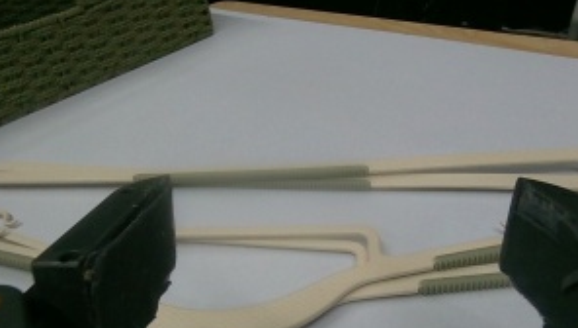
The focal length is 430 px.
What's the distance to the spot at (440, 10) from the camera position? about 74.6 inches
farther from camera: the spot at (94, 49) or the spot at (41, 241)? the spot at (94, 49)
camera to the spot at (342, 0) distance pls about 63.3 inches
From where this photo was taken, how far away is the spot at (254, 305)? about 7.5 inches
